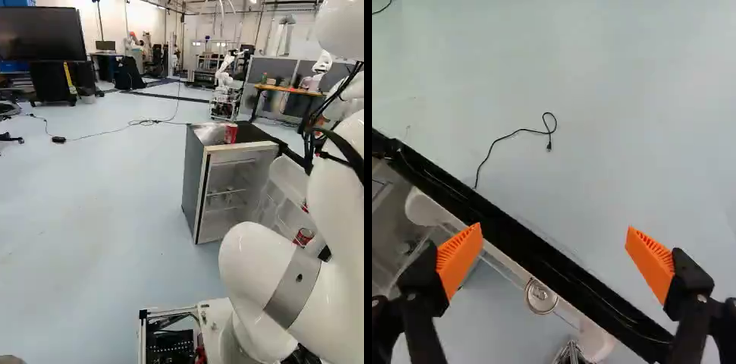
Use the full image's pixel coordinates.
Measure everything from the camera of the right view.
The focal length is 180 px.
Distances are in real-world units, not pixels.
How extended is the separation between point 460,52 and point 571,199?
1461 millimetres

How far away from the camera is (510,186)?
1106 mm

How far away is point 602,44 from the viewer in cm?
146.2

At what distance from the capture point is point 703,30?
59.21 inches

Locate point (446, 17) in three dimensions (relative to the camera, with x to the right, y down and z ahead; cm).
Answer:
(-92.9, -142.0, 160.6)

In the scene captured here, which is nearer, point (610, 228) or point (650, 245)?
point (650, 245)

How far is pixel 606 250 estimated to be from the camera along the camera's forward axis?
3.149ft

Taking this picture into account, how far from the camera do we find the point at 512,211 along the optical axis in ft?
3.467

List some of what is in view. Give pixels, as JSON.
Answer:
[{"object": "can", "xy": [540, 296]}, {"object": "thin cable", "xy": [508, 135]}]

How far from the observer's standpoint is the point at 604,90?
51.60 inches

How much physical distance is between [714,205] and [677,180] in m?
0.249

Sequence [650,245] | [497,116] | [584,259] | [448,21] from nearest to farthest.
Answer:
[650,245]
[584,259]
[497,116]
[448,21]

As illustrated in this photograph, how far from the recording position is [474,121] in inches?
49.91

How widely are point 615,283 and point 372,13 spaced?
3.022 metres

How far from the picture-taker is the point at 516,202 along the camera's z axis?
1071 mm

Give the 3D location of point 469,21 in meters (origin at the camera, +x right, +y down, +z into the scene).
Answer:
(-0.718, -1.367, 1.584)

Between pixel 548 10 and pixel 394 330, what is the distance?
217.6cm

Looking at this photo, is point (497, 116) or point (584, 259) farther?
point (497, 116)
